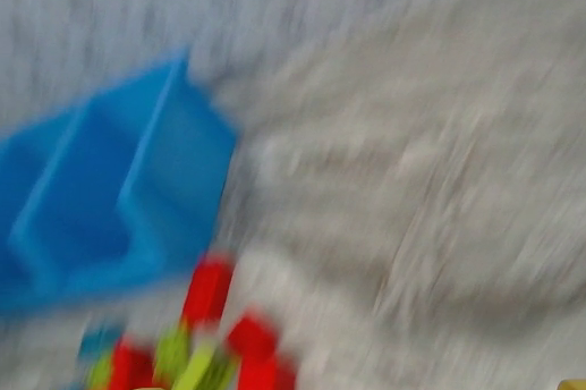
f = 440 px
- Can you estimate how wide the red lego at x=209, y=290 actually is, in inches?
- Around 1.4 in across.
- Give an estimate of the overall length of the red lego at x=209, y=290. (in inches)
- My estimate is 2.5 in.
